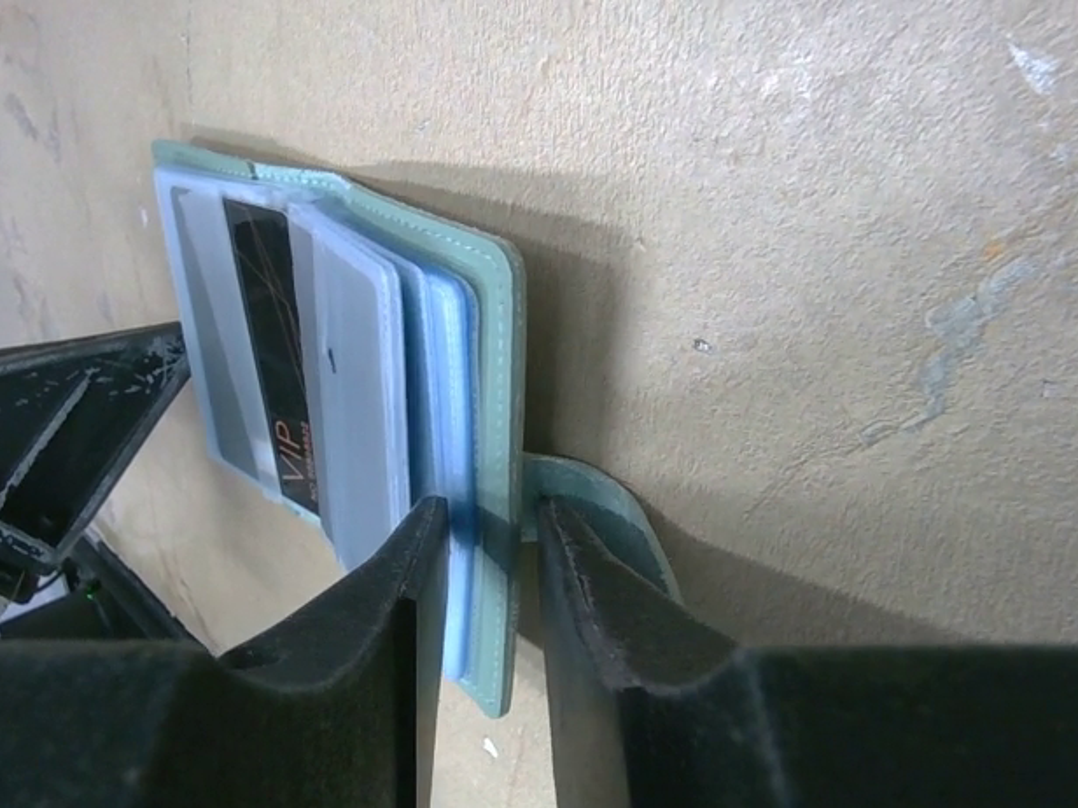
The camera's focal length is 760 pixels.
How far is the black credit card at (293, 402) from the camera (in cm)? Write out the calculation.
Physical size ~ 8.0 cm
Edge pixels: (254, 207), (316, 513)
Size in the image = sqrt((316 - 254)**2 + (513 - 207)**2) = 312 px
Depth = focal length * physical size / size in the image = 760 * 8.0 / 312 = 19.5 cm
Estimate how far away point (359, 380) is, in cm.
15.9
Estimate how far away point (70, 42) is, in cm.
26.4
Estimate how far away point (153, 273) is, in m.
0.277
